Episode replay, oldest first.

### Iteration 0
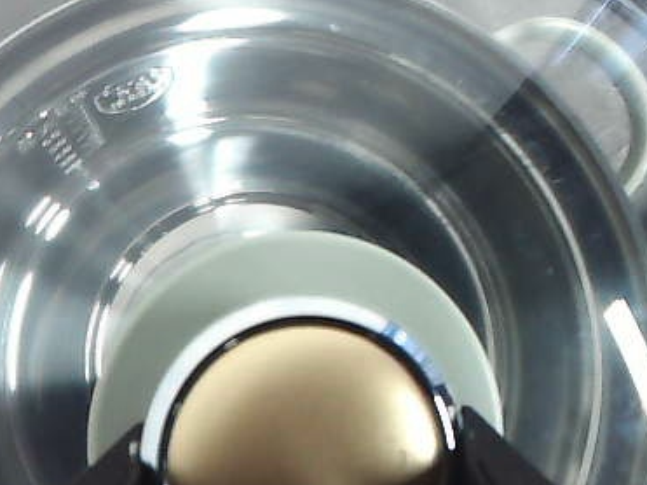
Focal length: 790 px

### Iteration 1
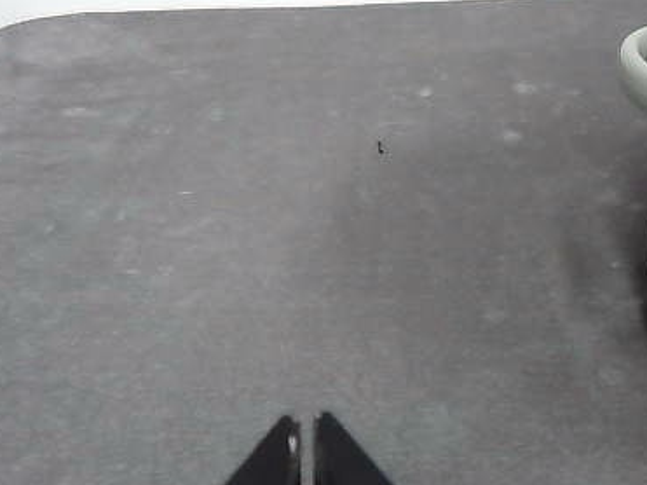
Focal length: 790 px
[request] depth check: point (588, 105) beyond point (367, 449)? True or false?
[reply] True
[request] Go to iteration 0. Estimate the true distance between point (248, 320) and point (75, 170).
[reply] ~6.3 inches
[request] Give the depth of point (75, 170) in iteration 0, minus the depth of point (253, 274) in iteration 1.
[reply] -4.7 inches
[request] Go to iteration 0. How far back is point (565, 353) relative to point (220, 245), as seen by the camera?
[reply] ~5.3 inches
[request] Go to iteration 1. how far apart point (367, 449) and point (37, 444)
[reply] ~4.7 inches
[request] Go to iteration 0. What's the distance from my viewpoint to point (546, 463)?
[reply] ~10.6 inches
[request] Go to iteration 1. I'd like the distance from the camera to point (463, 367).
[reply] ~12.2 inches
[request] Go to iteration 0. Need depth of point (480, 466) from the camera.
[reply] ~4.1 inches
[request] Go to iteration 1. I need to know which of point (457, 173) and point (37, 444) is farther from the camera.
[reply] Point (457, 173)
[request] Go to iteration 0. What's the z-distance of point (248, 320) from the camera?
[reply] ~4.4 inches
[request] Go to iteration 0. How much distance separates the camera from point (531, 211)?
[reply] ~11.0 inches
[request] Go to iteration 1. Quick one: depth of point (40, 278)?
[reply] ~14.9 inches
